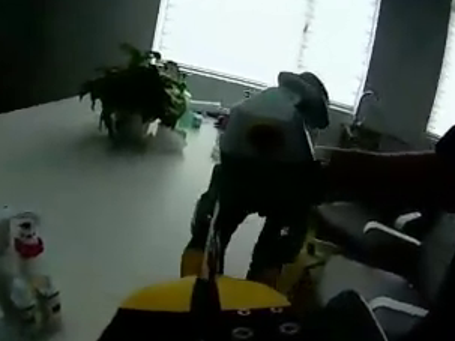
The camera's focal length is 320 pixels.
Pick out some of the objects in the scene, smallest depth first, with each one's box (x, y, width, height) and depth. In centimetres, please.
1. bottle with red label: [11, 212, 51, 118]; 37.3 cm
2. green potted plant: [80, 44, 108, 99]; 111.5 cm
3. office chair: [314, 146, 120, 112]; 152.3 cm

